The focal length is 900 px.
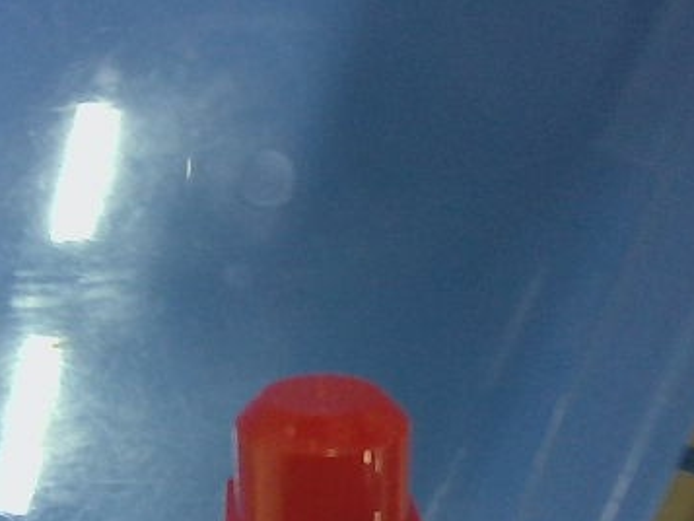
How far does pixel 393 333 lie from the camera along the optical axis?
25.6cm

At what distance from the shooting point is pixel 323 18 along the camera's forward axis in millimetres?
234

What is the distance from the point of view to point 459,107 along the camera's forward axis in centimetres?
24.4

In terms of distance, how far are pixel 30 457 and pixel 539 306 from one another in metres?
0.152

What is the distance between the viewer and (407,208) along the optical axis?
0.248 m

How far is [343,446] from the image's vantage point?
128 mm

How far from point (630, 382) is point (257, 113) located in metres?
0.128

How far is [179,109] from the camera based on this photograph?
0.234 meters

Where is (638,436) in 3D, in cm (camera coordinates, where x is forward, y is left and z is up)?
(26.1, -8.2, -5.0)

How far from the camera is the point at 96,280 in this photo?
0.240 meters

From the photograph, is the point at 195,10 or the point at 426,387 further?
the point at 426,387

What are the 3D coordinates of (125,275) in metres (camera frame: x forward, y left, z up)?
(0.241, 0.060, -0.004)

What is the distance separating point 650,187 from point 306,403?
15.5 cm

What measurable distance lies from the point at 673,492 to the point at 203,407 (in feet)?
0.481

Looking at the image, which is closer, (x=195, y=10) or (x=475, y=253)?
(x=195, y=10)

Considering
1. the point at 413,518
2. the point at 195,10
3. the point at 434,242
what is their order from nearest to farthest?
the point at 413,518
the point at 195,10
the point at 434,242

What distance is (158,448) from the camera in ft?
0.834

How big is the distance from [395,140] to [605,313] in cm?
7.8

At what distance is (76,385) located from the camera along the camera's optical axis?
246 millimetres

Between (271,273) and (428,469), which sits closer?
(271,273)

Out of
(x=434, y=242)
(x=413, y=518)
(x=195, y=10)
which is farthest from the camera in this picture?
(x=434, y=242)

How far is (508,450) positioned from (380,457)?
15.0cm

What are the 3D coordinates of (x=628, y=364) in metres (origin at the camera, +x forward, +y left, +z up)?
(0.262, -0.079, -0.030)
